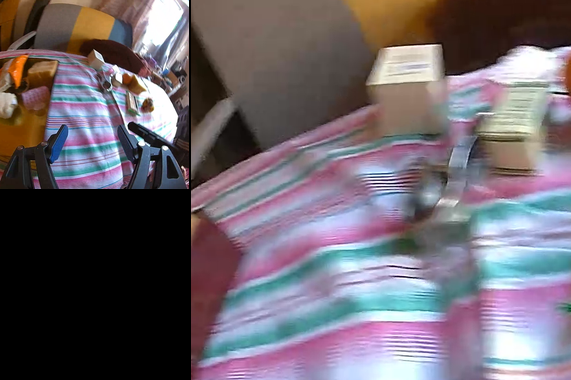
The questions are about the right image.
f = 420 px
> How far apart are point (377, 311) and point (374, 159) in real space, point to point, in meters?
Roughly 0.156 meters.
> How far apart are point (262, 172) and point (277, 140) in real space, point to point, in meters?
Roughly 0.636 meters.
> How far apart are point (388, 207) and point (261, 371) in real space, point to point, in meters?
Roughly 0.133 meters.
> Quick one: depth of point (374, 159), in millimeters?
Around 342 millimeters.
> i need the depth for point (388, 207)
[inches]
11.1 inches or so.
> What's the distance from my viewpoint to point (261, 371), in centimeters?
21.9 centimeters.
